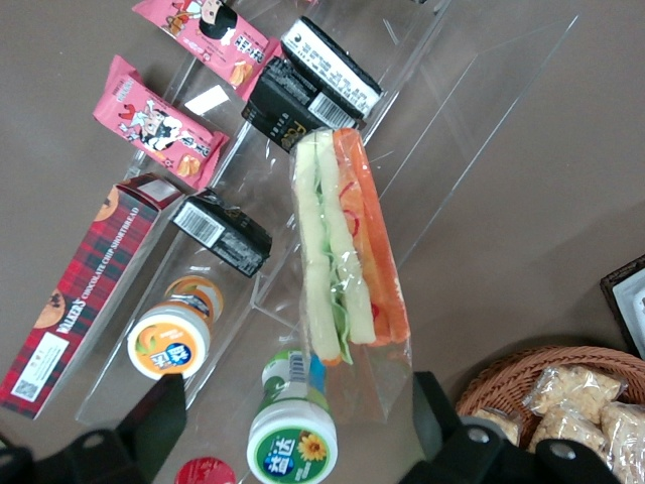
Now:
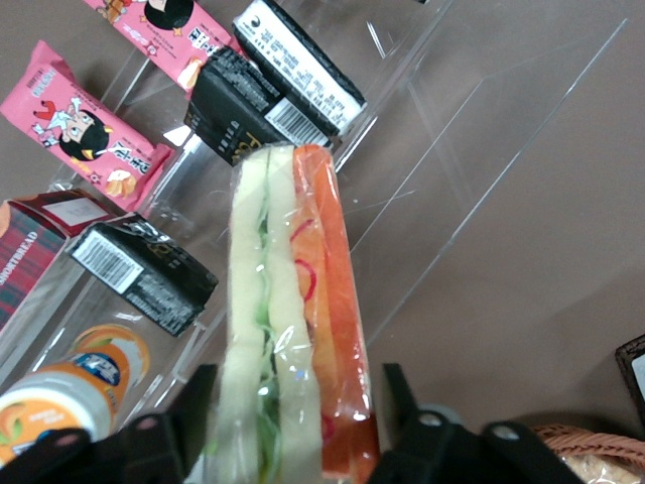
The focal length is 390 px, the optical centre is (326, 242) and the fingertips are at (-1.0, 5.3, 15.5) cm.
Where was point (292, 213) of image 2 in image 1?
[338, 179]
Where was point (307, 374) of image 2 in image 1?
[360, 280]
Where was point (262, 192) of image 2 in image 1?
[314, 165]
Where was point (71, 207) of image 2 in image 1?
[153, 187]
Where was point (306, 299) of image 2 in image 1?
[354, 235]
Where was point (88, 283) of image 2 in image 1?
[172, 245]
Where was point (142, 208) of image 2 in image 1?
[210, 184]
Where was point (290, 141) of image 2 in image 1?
[328, 126]
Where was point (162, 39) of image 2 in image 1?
[214, 47]
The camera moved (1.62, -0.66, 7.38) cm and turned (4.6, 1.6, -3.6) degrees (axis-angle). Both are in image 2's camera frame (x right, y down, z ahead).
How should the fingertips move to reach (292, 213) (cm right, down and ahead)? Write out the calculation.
Match in image 1: (338, 179)
Lens distortion: small
Corrected for the turn = (338, 179) rotated by (-4.6, -1.6, 3.6) degrees = (330, 211)
Parallax in x = 330 - 292 = 38 px
Pixels from centre = 330 - 326 = 4 px
Depth = (focal length * move right - pixels from centre * move ahead) / parallax = (390 * 1.62 - 4 * 7.38) / 38 = (631.8 - 29.52) / 38 = 602.28 / 38 = 15.8 cm
Right of the camera = (x - centre x) * depth / focal length = (292 - 326) * 15.8 / 390 = -1.4 cm
Down from the camera = (y - centre y) * depth / focal length = (213 - 242) * 15.8 / 390 = -1.2 cm
Offset = (right, down, depth) - fingertips = (-1.4, -1.2, 15.8) - (-1.0, 5.3, 15.5) = (-0.4, -6.5, 0.3) cm
Between the fingers? no
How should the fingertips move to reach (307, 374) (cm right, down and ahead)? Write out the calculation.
Match in image 1: (360, 280)
Lens distortion: small
Corrected for the turn = (360, 280) rotated by (-4.6, -1.6, 3.6) degrees = (346, 314)
Parallax in y = 314 - 374 = -60 px
Pixels from centre = 314 - 242 = 72 px
Depth = (focal length * move down - pixels from centre * move ahead) / parallax = (390 * (-0.66) - 72 * 7.38) / (-60) = (-257.4 - 531.36) / (-60) = -788.76 / (-60) = 13.1 cm
Right of the camera = (x - centre x) * depth / focal length = (307 - 326) * 13.1 / 390 = -0.6 cm
Down from the camera = (y - centre y) * depth / focal length = (374 - 242) * 13.1 / 390 = 4.4 cm
Offset = (right, down, depth) - fingertips = (-0.6, 4.4, 13.1) - (-1.0, 5.3, 15.5) = (0.4, -0.9, -2.4) cm
Between the fingers? maybe
